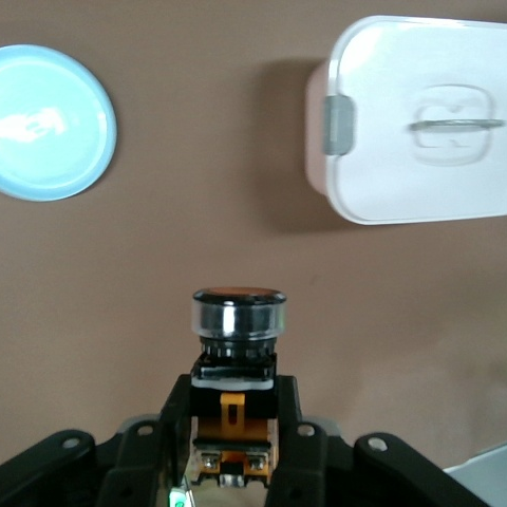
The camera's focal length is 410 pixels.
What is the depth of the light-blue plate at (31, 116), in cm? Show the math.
Real size ~ 18.6 cm
Edges: (32, 45), (32, 200)
Size in the image = 200 - 45 = 155 px
Depth = focal length * real size / size in the image = 410 * 18.6 / 155 = 49.2 cm
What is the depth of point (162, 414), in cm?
12.9
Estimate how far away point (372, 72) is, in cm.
46.3
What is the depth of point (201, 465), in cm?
14.4
